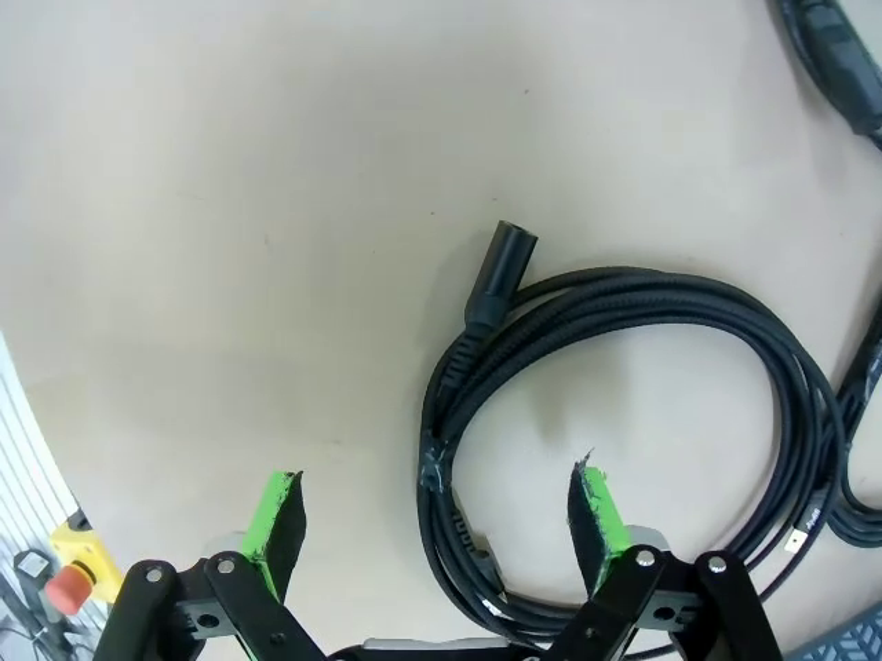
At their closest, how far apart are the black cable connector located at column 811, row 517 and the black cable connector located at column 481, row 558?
about 5.1 inches
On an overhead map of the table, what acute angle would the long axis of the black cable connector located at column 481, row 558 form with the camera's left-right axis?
about 64 degrees
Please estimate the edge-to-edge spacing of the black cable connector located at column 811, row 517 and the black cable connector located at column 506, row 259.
about 6.2 inches
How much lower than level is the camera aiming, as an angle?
about 75 degrees
